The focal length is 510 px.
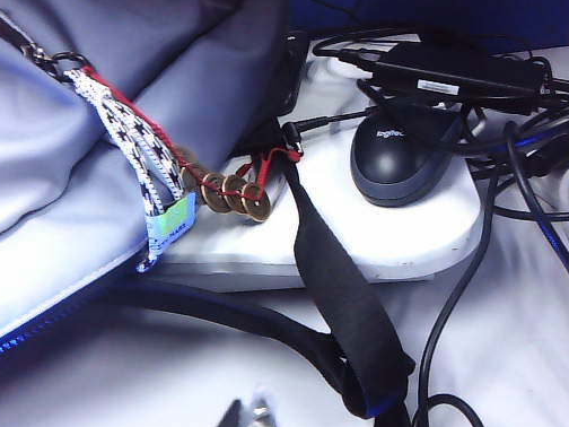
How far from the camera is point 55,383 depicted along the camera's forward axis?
309 mm

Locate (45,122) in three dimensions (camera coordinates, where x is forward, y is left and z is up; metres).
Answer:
(0.273, 0.125, 0.048)

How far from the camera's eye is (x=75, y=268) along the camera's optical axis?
10.02 inches

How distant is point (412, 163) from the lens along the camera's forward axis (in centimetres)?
29.0

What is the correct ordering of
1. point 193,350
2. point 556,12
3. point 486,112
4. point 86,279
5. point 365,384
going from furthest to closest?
1. point 556,12
2. point 486,112
3. point 193,350
4. point 86,279
5. point 365,384

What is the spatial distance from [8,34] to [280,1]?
169 mm

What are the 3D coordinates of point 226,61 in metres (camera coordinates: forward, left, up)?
(0.320, 0.036, 0.095)

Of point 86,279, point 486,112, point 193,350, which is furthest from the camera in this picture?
point 486,112

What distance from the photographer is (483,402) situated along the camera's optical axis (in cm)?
24.7

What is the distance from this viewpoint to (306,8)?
2.056 ft

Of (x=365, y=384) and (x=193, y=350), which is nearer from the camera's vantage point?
(x=365, y=384)

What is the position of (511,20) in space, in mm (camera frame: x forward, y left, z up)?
(631, -283, 239)

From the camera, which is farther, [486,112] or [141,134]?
[486,112]

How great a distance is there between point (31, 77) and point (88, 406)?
0.596ft

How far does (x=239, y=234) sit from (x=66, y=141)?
10.6 cm

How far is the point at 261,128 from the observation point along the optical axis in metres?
0.351

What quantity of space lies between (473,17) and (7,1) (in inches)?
20.75

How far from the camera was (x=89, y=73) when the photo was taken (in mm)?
279

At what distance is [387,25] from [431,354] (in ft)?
1.608

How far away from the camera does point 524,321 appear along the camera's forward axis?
285mm

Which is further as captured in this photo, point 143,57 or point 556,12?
point 556,12

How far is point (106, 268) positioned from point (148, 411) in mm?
83

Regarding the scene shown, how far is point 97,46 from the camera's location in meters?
0.295
